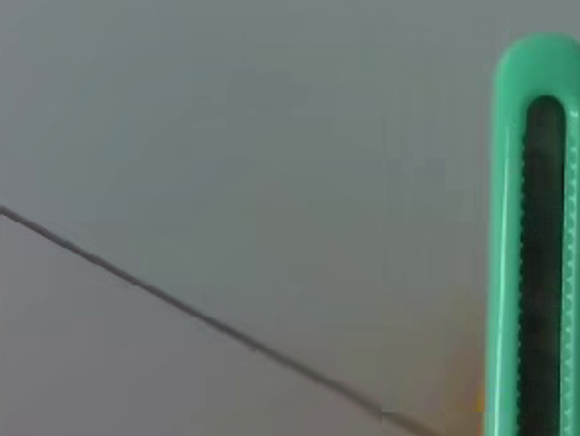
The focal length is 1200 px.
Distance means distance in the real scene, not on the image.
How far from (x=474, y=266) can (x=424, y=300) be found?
40 millimetres

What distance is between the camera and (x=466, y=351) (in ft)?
1.887

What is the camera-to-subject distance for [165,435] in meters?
0.476

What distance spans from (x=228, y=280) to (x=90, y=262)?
0.210 feet

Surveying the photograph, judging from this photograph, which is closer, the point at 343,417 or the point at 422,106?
the point at 343,417

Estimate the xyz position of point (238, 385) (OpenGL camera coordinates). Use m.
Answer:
(-0.021, -0.069, -0.502)

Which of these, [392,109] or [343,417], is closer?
[343,417]

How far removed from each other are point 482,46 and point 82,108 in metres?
0.257

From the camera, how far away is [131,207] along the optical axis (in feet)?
1.656

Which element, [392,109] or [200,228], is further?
[392,109]

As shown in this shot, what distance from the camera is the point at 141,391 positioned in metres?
0.477

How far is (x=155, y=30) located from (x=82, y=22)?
0.120 ft

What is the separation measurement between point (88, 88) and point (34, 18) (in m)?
0.038

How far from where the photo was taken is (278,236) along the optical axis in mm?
541

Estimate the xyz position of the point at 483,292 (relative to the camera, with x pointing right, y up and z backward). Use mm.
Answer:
(94, -36, -596)

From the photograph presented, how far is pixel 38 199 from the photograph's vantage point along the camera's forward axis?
0.482 m

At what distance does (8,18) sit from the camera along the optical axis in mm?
504

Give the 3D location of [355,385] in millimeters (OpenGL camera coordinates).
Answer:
(28, -73, -534)

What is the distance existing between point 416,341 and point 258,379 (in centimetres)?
9.0

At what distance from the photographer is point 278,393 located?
51.1 centimetres

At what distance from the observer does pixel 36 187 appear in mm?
483
